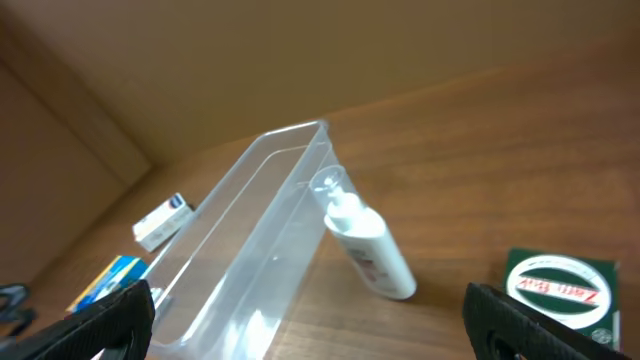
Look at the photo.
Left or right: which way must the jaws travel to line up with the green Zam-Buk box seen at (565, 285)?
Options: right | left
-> right
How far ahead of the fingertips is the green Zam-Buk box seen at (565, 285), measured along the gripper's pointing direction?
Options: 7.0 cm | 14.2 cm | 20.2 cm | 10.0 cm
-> 10.0 cm
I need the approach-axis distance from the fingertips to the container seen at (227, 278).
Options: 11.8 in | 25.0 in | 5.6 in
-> 5.6 in
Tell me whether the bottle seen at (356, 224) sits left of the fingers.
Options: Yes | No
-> No
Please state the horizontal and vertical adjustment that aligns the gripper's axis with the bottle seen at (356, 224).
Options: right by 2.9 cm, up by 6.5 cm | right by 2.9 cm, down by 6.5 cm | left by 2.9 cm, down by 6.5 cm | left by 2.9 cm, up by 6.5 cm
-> right by 2.9 cm, down by 6.5 cm
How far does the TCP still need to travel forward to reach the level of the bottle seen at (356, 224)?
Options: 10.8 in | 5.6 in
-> 5.6 in
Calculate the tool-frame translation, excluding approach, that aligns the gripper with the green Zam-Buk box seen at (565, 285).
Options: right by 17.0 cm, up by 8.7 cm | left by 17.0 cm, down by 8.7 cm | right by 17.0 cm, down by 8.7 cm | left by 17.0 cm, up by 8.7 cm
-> right by 17.0 cm, down by 8.7 cm
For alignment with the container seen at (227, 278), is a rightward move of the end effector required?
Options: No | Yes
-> No
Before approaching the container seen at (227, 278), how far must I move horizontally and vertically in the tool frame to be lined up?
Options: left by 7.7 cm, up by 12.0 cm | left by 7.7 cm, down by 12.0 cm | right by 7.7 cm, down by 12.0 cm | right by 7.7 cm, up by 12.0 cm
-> left by 7.7 cm, down by 12.0 cm
